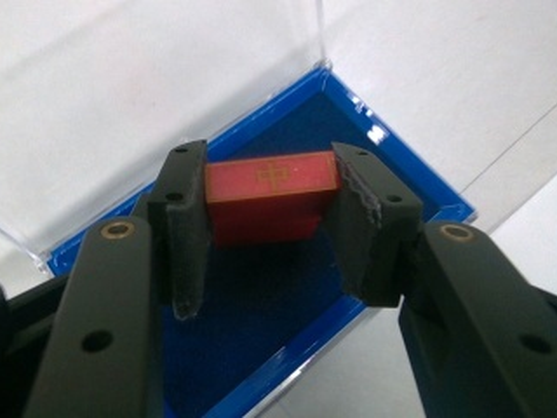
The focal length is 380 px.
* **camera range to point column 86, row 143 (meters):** 0.158
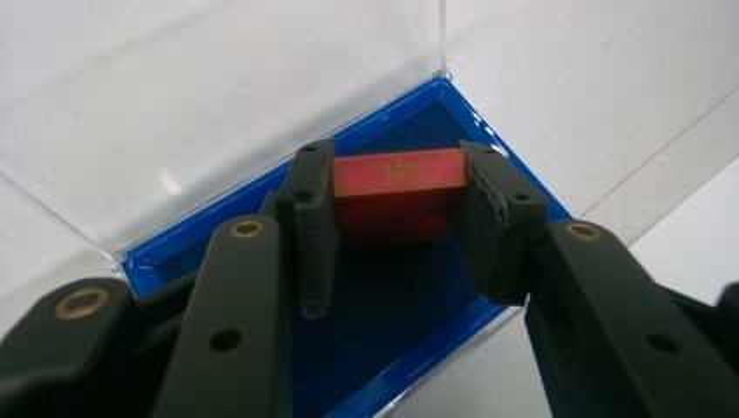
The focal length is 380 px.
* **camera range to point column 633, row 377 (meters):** 0.048
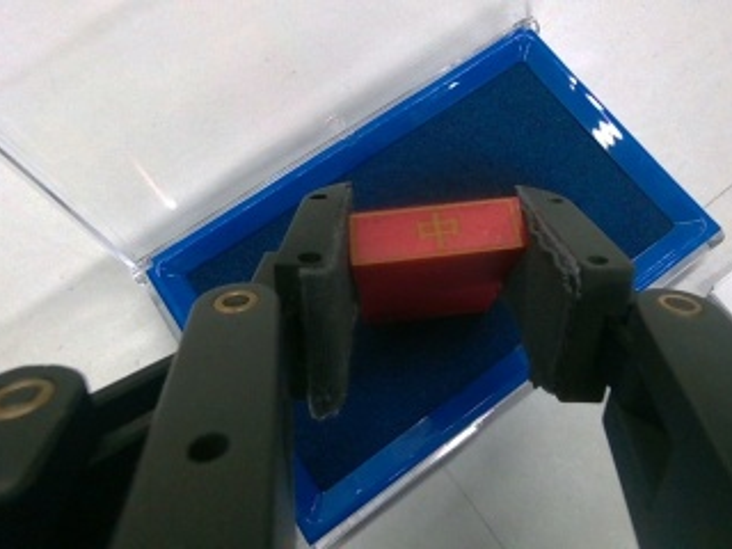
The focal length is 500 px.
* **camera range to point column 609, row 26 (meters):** 0.165
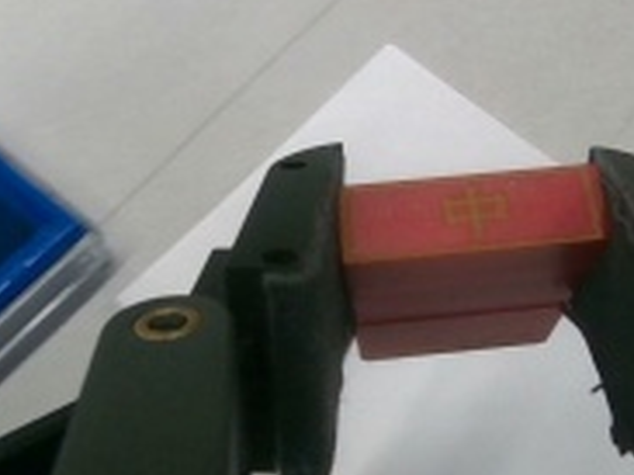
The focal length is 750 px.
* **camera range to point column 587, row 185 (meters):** 0.100
